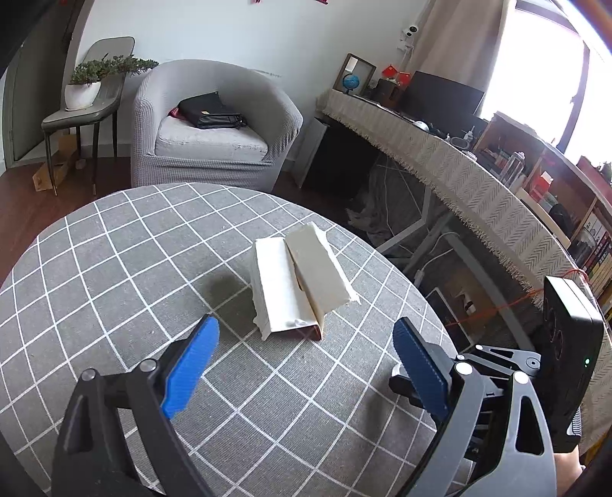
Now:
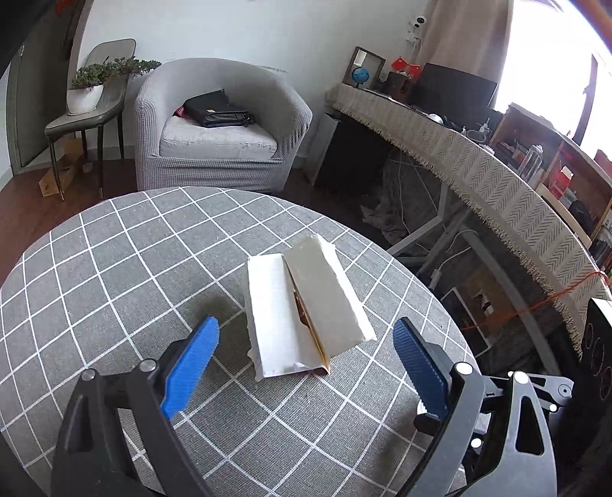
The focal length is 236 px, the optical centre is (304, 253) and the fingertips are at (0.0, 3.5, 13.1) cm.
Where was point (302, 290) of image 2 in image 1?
[300, 265]
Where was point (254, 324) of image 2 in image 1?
[261, 290]
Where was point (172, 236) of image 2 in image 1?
[184, 224]
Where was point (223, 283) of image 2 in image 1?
[231, 264]
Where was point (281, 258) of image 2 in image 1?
[282, 241]
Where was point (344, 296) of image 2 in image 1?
[334, 268]
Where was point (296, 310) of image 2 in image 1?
[295, 281]
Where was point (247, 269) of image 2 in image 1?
[255, 249]
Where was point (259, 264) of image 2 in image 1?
[266, 244]
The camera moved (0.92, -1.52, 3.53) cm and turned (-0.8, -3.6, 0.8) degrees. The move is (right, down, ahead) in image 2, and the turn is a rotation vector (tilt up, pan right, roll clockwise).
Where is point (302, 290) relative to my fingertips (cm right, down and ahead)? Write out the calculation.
In image 1: (300, 265)
Lens distortion: small
With the camera's turn undone = (300, 265) rotated by (0.8, 3.6, -0.8) degrees = (315, 262)
Parallax in y = 262 − 290 = -28 px
Pixels from centre = 262 − 253 = 9 px
Depth = (focal length × move down − pixels from centre × move ahead) ÷ parallax = (236 × (-1.52) − 9 × 3.53) ÷ (-28) = (-358.72 − 31.77) ÷ (-28) = -390.49 ÷ (-28) = 13.9 cm
Right of the camera = (x − centre x) × depth ÷ focal length = (302 − 304) × 13.9 ÷ 236 = -0.1 cm
Down from the camera = (y − centre y) × depth ÷ focal length = (290 − 253) × 13.9 ÷ 236 = 2.2 cm
Offset = (right, down, depth) − fingertips = (-0.1, 2.2, 13.9) − (0.0, 3.5, 13.1) = (-0.1, -1.3, 0.8) cm
If I closed now, would that point be between the fingertips? maybe
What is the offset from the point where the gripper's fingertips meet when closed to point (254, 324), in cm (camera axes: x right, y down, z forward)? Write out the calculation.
In image 1: (261, 290)
Lens distortion: small
With the camera's turn undone = (261, 290) rotated by (0.8, 3.6, -0.8) degrees = (277, 287)
Parallax in y = 287 − 324 = -37 px
Pixels from centre = 287 − 253 = 34 px
Depth = (focal length × move down − pixels from centre × move ahead) ÷ parallax = (236 × (-1.52) − 34 × 3.53) ÷ (-37) = (-358.72 − 120.02) ÷ (-37) = -478.74 ÷ (-37) = 12.9 cm
Right of the camera ≈ -2.9 cm
Down from the camera ≈ 4.0 cm
Offset = (right, down, depth) − fingertips = (-2.9, 4.0, 12.9) − (0.0, 3.5, 13.1) = (-2.9, 0.5, -0.2) cm
If I closed now, would that point be between the fingertips? maybe
